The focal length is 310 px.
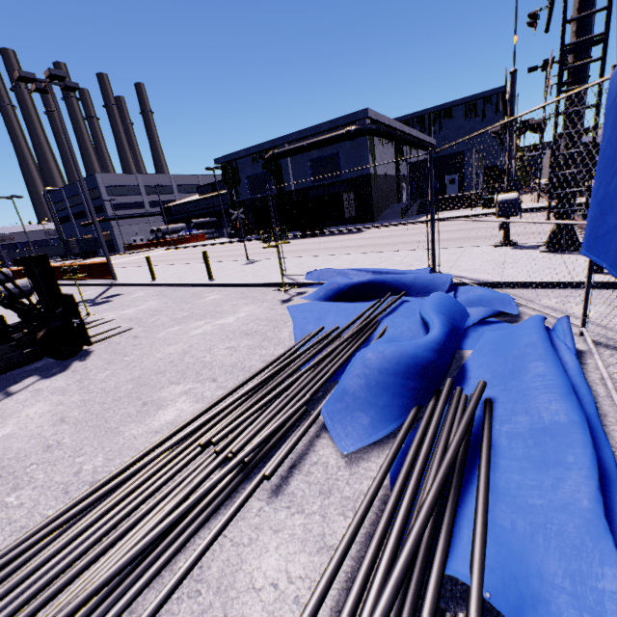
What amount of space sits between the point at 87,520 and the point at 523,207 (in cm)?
2943

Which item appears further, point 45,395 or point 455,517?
point 45,395

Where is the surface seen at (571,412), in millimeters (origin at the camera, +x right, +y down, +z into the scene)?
(2167, 855, 2545)

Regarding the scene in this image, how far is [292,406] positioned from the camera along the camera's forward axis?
351 cm

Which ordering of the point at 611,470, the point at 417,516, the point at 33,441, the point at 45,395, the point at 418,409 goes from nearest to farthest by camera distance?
1. the point at 417,516
2. the point at 611,470
3. the point at 418,409
4. the point at 33,441
5. the point at 45,395

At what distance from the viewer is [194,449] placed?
3.22m

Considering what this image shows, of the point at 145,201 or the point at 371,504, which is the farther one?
the point at 145,201

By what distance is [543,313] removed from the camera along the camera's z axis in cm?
527

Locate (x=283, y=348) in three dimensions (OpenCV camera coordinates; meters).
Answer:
(-0.44, 0.71, 5.48)

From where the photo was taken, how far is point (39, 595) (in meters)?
2.12

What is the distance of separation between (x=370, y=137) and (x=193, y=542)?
3539cm

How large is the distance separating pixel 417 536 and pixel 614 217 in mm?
3194

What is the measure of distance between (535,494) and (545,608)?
69 cm

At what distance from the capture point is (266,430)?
3096mm

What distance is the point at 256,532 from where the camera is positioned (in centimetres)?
232

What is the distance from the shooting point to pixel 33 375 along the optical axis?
6008 millimetres

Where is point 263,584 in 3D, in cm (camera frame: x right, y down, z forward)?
(-29, 178, 199)

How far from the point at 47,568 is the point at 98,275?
20565 mm

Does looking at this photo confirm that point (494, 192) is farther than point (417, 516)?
Yes

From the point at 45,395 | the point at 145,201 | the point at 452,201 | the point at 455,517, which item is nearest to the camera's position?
the point at 455,517

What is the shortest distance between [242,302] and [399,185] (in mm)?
37359

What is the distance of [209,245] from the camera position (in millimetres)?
41281

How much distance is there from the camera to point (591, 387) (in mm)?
3322
